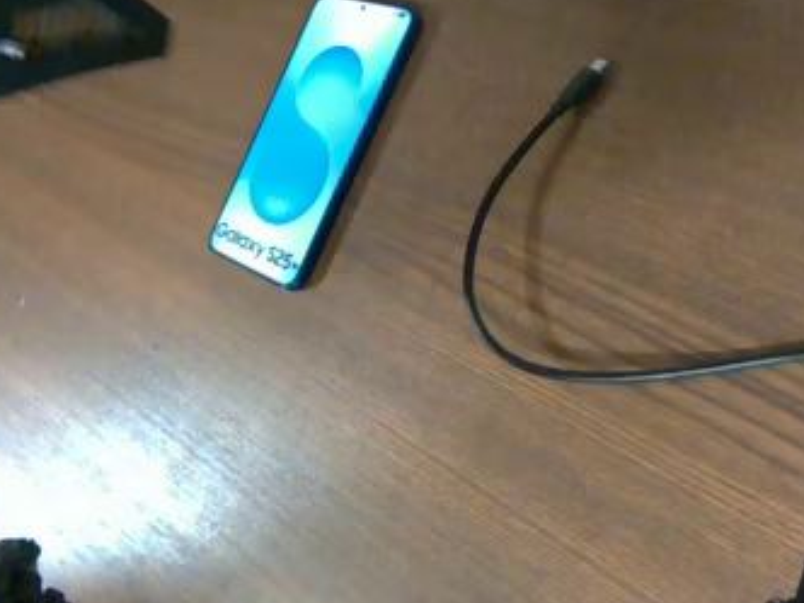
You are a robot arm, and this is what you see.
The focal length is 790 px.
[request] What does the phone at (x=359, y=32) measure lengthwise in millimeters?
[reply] 160 mm
